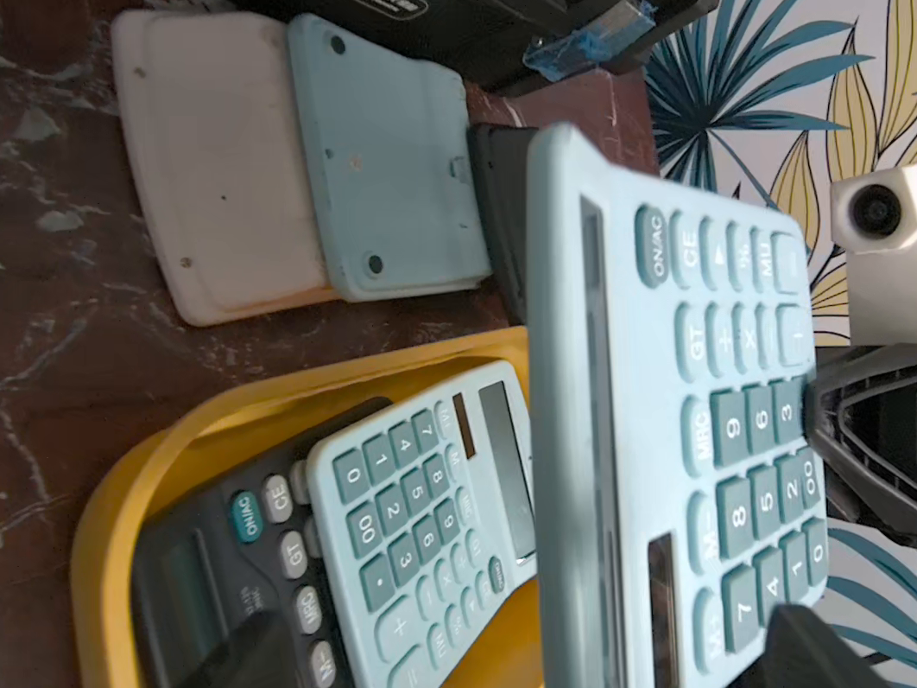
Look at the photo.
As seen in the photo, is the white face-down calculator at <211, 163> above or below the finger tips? Above.
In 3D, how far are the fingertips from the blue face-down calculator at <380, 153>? 8.7in.
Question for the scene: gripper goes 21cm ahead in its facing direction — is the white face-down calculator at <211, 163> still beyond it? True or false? False.
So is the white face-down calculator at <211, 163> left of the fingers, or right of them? Left.
